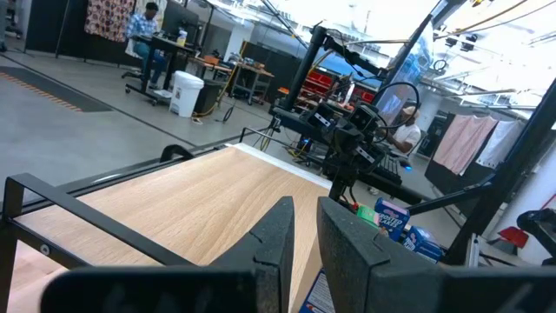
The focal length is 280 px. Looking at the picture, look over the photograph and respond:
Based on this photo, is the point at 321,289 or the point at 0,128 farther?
the point at 0,128

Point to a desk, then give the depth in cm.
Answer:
(162, 41), 387.2 cm

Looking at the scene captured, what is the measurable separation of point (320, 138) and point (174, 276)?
120.5 cm

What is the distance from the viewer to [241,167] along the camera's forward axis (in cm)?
43.4

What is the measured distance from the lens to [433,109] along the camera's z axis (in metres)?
4.658

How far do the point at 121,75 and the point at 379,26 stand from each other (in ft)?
14.262

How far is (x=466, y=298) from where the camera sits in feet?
0.118

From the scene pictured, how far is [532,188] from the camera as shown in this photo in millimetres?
3072

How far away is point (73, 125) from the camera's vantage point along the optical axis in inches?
102.53

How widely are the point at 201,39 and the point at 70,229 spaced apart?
17.116 ft

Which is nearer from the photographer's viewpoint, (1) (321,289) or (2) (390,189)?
(1) (321,289)

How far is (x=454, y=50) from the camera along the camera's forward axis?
414.2 centimetres

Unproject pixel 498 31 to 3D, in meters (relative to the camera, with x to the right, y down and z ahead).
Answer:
(3.008, -1.758, 3.844)

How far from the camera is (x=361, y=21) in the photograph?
14.013 ft

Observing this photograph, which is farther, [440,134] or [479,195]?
[440,134]

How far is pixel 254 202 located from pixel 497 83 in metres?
4.976

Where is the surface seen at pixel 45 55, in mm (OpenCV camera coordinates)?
(-3628, -1603, 4297)

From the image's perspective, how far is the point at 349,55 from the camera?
1252 millimetres
